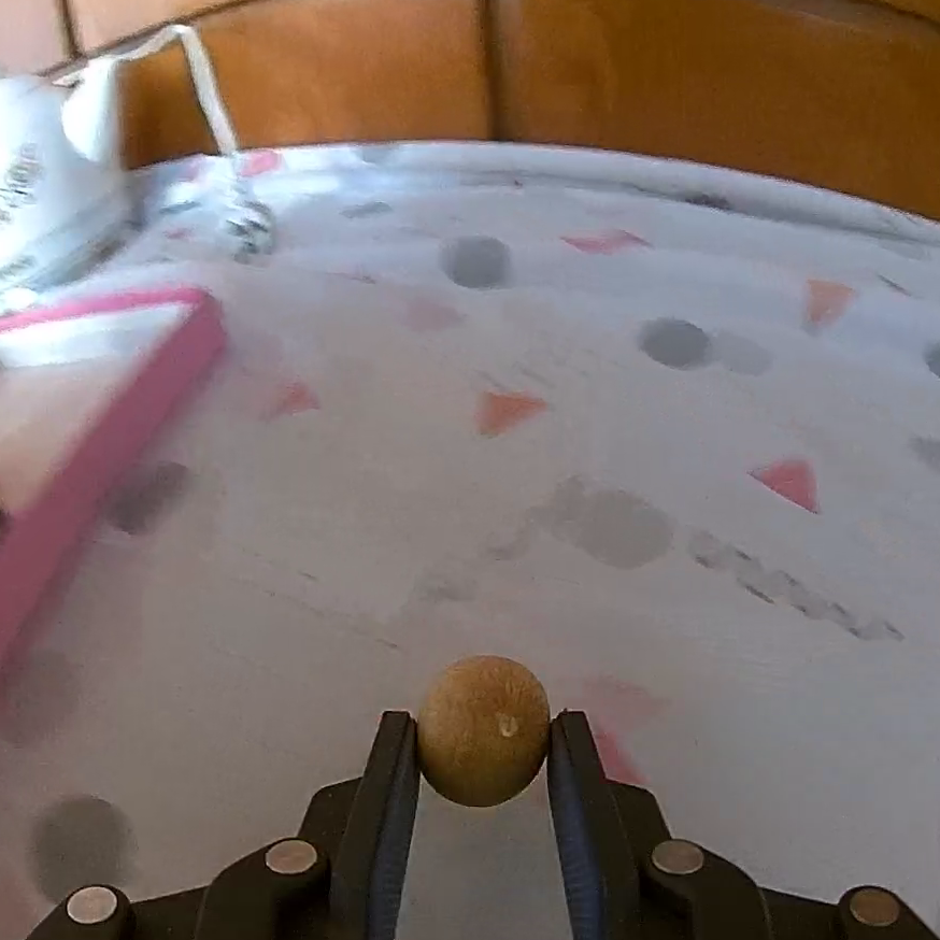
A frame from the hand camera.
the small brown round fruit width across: 2.3 centimetres
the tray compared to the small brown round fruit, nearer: the small brown round fruit
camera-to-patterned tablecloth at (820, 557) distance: 18.3 centimetres
